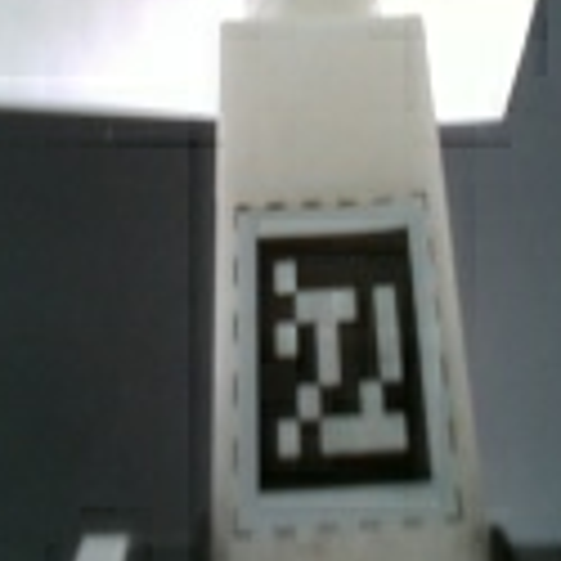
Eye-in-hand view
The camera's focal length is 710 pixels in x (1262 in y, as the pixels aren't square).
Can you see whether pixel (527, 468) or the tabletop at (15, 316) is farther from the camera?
Pixel (527, 468).
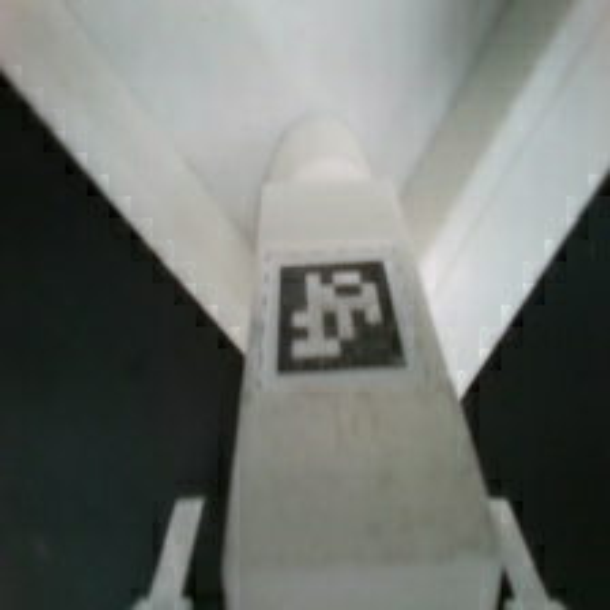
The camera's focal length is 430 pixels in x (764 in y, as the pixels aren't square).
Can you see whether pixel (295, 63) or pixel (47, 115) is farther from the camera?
Pixel (295, 63).
